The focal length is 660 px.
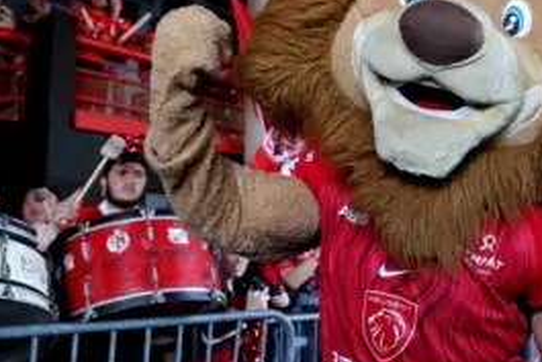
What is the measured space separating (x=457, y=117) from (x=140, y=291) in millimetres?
1775

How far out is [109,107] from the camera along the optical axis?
7.62 meters

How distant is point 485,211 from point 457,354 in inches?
10.4

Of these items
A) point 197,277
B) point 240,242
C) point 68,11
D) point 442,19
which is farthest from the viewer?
point 68,11

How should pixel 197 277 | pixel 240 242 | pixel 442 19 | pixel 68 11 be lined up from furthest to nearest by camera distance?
pixel 68 11 → pixel 197 277 → pixel 240 242 → pixel 442 19

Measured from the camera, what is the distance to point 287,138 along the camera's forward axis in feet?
4.95

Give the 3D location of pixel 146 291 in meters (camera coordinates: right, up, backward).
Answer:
(-0.45, -0.42, -2.62)

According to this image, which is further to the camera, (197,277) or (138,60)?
(138,60)

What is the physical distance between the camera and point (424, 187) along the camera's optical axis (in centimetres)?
118

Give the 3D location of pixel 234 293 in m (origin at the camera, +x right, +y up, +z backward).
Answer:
(-0.18, -0.63, -3.81)

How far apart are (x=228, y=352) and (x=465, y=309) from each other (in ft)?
7.21

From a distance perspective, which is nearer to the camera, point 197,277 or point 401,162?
point 401,162

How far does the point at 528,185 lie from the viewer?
3.74ft

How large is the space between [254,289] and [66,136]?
3.23 meters

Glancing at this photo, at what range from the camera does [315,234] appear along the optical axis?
142cm

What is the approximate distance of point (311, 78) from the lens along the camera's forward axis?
136 cm

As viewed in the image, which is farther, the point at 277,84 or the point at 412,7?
the point at 277,84

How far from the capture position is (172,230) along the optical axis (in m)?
2.64

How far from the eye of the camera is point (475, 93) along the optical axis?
109 cm

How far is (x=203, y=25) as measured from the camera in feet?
4.25

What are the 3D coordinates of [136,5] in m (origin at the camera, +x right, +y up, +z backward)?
(-1.72, 2.36, -9.53)

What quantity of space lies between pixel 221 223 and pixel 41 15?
6.10m

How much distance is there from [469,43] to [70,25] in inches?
240
